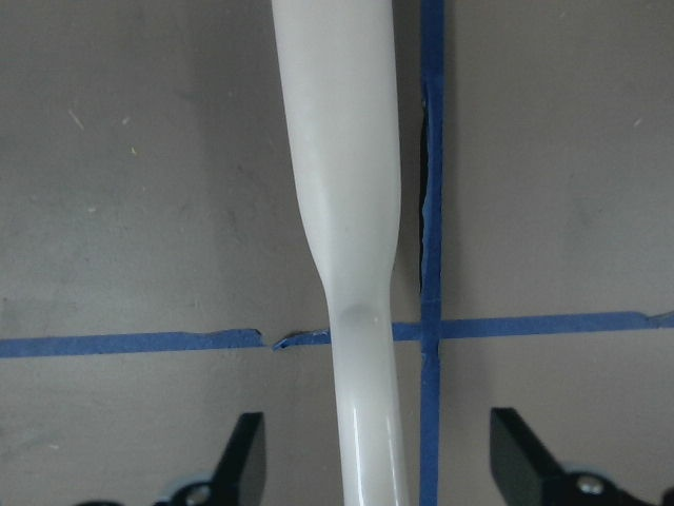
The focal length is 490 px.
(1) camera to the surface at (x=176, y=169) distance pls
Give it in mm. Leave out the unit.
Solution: 219
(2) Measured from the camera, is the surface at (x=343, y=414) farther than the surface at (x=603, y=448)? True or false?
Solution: false
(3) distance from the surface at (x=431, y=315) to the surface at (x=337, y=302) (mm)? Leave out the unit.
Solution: 77
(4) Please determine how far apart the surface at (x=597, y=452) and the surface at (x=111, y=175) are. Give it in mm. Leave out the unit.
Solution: 282
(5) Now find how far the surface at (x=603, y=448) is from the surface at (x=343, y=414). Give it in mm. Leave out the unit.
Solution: 168
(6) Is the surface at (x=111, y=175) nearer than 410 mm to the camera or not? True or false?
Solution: true
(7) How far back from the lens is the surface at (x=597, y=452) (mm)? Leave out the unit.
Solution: 260
